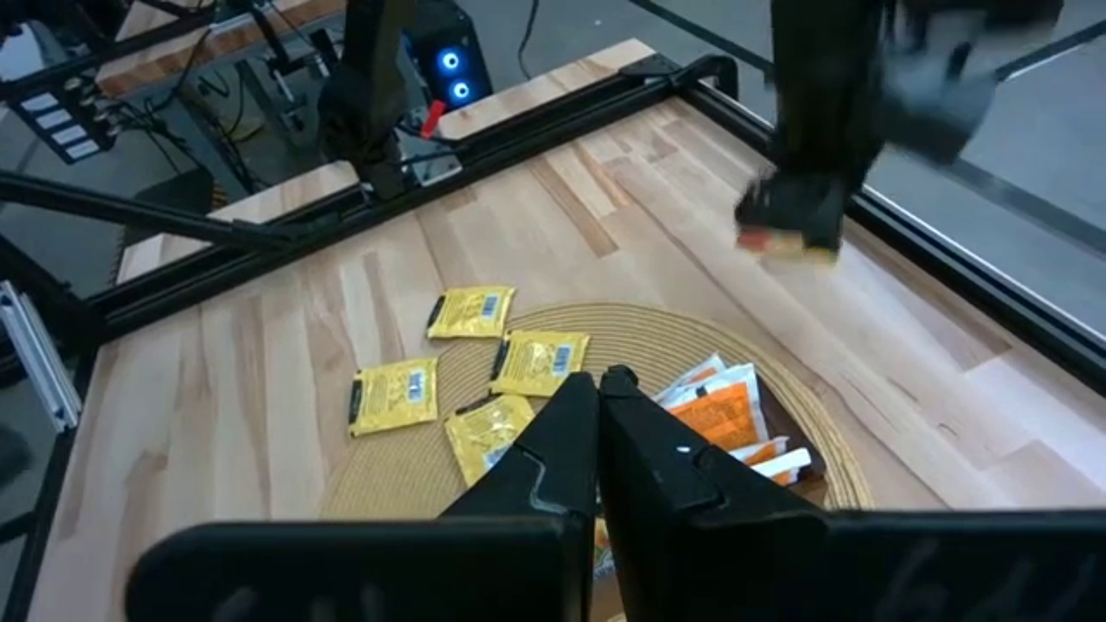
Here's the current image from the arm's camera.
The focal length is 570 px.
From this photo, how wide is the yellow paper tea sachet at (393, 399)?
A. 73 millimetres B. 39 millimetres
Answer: A
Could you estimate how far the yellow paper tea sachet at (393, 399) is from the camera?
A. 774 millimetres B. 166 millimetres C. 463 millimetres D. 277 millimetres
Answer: C
